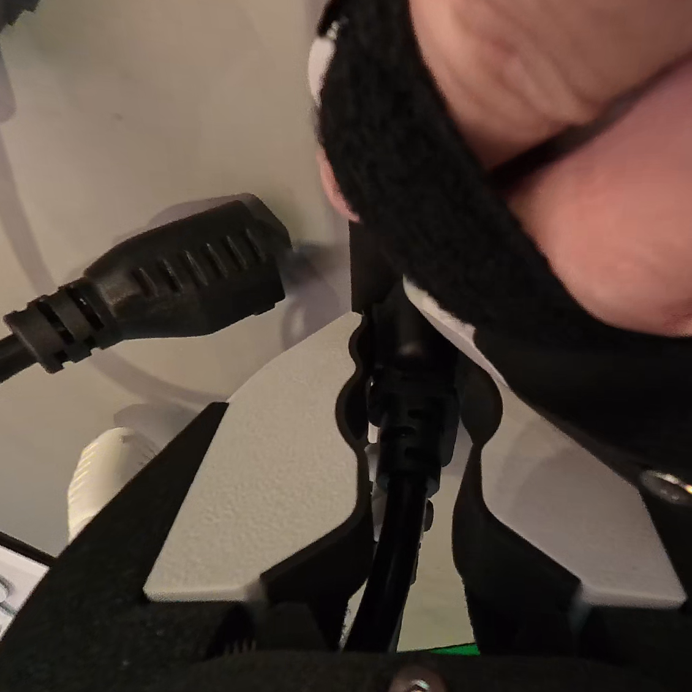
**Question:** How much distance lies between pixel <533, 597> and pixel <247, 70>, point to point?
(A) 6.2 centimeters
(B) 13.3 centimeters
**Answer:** (B)

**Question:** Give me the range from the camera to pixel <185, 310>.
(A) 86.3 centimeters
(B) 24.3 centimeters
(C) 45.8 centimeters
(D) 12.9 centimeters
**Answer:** (D)

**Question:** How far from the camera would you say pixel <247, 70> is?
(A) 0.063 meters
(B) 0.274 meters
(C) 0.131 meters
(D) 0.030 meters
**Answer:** (C)

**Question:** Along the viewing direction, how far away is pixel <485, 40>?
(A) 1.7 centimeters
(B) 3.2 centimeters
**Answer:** (B)

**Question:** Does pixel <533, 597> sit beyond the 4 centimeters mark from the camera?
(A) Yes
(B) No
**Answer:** (A)

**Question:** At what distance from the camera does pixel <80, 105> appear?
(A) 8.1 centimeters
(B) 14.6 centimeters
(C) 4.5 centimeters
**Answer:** (B)

